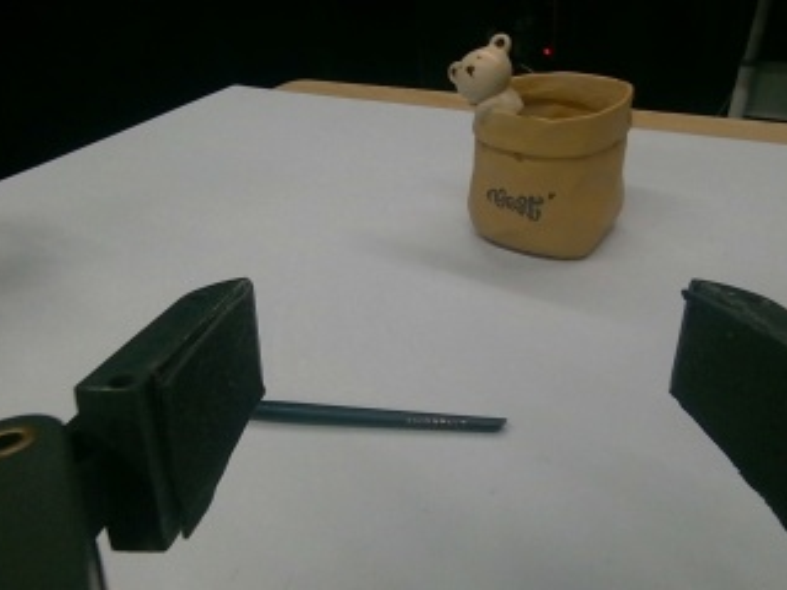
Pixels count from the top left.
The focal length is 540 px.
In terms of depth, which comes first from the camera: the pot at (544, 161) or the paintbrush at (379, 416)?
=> The paintbrush.
